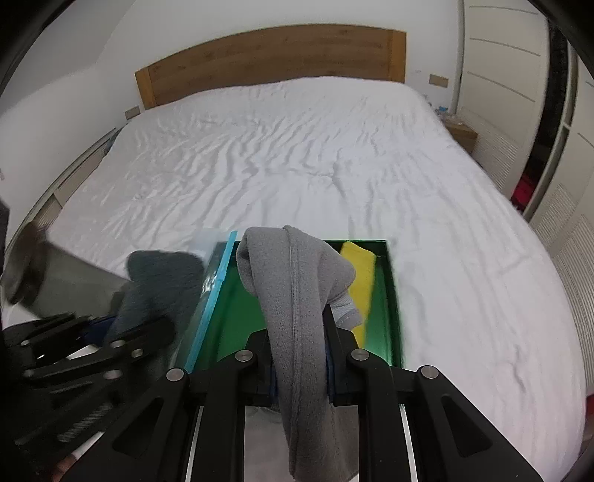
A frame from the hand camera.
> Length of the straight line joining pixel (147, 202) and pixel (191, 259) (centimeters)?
about 47.1 centimeters
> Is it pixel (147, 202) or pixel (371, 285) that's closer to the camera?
pixel (371, 285)
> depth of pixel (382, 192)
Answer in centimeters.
about 43.2 centimeters
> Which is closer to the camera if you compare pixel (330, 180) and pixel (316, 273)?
pixel (316, 273)
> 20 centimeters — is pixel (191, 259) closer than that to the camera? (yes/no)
yes
